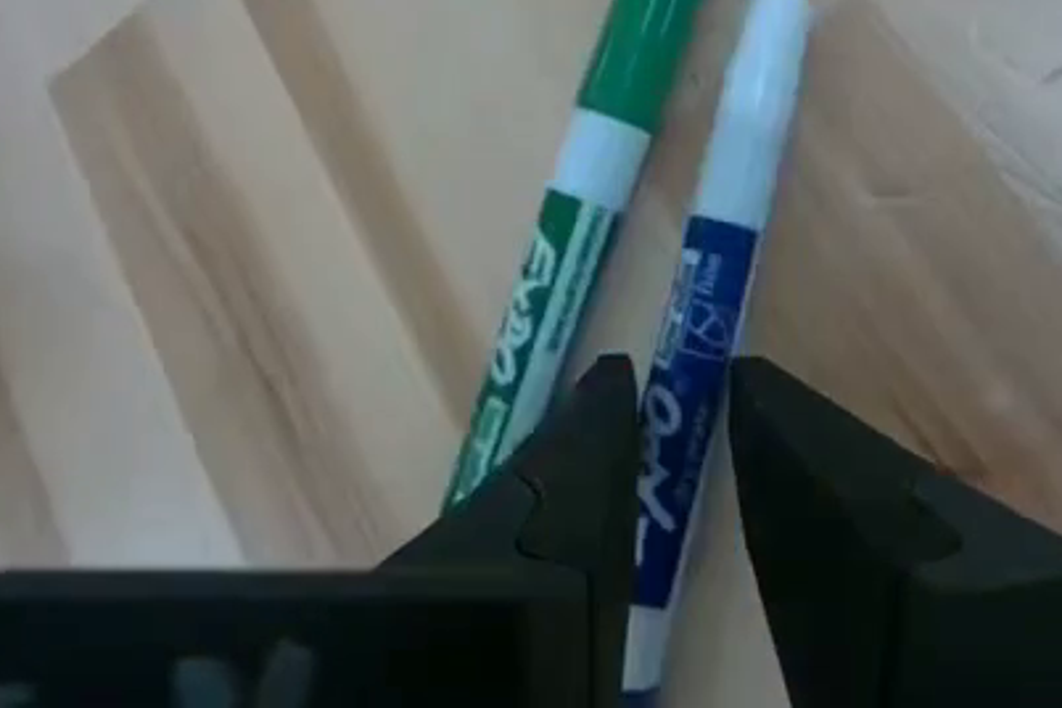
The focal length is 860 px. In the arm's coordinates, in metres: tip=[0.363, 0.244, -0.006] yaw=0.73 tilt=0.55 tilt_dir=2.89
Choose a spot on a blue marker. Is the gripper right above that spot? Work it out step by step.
Blue marker: pixel (682, 402)
Spot straight below the gripper: (682, 381)
Offset right in the picture ≈ 0.000 m
Offset up in the picture ≈ -0.003 m
Picture right, in the arm's axes = (cos(yaw), sin(yaw)) = (cos(0.73), sin(0.73)) = (0.745, 0.667)
Picture up, in the arm's axes = (-sin(yaw), cos(yaw)) = (-0.667, 0.745)
Move = offset right × picture right + offset up × picture up = 0.000 × (0.745, 0.667) + (-0.003) × (-0.667, 0.745) = (0.002, -0.002) m
Target = tip + move = (0.363, 0.244) + (0.002, -0.002) = (0.365, 0.242) m
Length of the move = √(0.002² + (-0.002)²) = 0.003 m
Lined up (within 0.02 m)? 0.003 < 0.02, so yes
